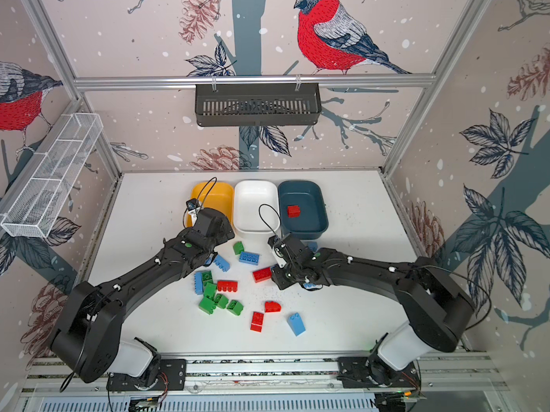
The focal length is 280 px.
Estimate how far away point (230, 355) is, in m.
0.794
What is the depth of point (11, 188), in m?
0.696
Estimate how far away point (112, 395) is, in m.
0.722
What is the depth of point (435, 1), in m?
0.791
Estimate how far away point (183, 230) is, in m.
0.680
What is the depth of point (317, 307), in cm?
86.7
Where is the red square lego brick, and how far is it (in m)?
(294, 211), 1.063 m
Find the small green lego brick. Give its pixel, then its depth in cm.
(238, 247), 97.3 cm
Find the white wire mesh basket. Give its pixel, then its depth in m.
(47, 193), 0.753 m
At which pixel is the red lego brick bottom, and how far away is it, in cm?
(256, 324), 82.2 cm
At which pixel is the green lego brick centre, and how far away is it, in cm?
(210, 289), 87.7 cm
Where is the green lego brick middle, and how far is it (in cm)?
(221, 301), 85.2 cm
